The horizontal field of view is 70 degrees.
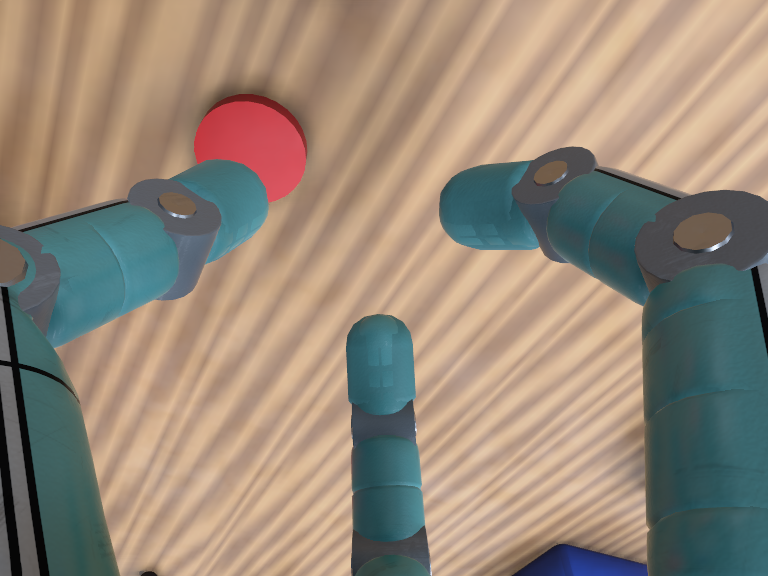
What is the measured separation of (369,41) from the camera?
20.2 centimetres

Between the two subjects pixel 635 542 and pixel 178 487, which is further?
pixel 635 542

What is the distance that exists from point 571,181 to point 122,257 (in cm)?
7.6

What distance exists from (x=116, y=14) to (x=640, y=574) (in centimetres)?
53.5

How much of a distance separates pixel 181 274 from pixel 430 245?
0.566 ft

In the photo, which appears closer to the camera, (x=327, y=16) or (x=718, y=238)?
(x=718, y=238)

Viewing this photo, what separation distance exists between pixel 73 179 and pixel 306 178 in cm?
9.8

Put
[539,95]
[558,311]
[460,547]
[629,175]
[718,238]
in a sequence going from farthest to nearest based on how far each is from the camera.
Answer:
[460,547]
[558,311]
[539,95]
[629,175]
[718,238]

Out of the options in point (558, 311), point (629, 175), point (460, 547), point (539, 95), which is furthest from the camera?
point (460, 547)

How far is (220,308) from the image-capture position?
11.01 inches

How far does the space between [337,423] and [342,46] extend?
223 millimetres

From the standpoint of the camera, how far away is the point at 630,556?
472 millimetres

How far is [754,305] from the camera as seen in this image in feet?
0.208

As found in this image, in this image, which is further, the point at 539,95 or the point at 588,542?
the point at 588,542

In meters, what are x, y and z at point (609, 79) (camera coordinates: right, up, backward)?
(0.088, 0.082, -0.215)

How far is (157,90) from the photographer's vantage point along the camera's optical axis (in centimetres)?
21.0

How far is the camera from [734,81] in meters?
0.217

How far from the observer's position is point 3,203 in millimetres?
238

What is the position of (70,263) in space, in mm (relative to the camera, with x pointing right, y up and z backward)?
(-44, 3, -77)

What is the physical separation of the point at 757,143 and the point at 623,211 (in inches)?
7.84

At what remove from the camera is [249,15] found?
0.640ft

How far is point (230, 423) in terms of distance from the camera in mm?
338

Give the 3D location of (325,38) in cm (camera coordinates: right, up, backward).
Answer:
(-2.1, 9.1, -20.1)
